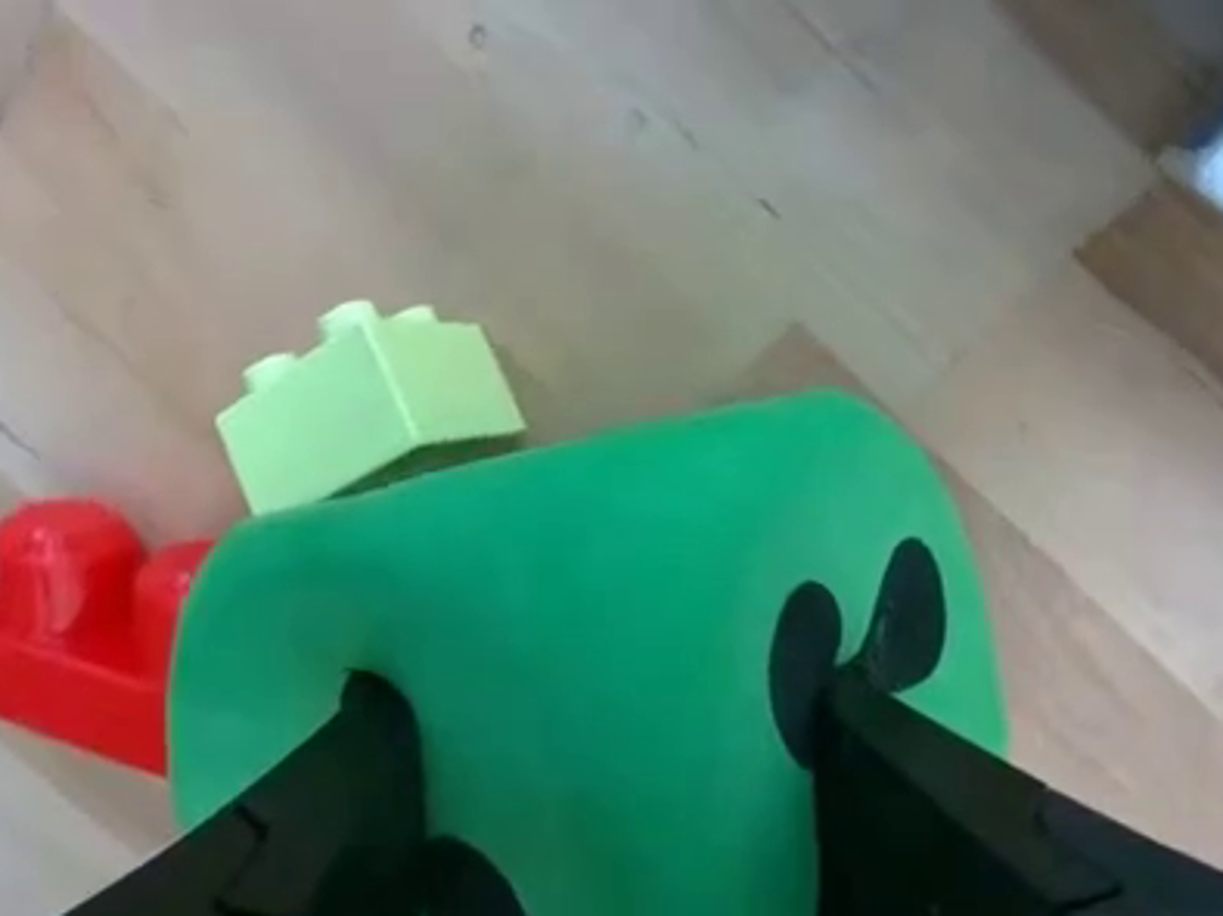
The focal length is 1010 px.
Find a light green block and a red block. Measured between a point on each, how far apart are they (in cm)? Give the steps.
Light green block: at (370, 395), depth ≈ 11.9 cm
Red block: at (66, 634), depth ≈ 16.2 cm
Offset in the image plane ≈ 6.4 cm
Depth offset = 16.2 - 11.9 = 4.3 cm
Total distance = sqrt(offset in the image plane^2 + depth offset^2) = sqrt(6.4^2 + 4.3^2) = 7.7 cm
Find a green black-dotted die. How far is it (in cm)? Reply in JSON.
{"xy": [600, 650], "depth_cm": 8.2}
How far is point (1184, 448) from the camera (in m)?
0.12
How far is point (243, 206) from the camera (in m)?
0.14
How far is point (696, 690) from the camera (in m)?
0.08
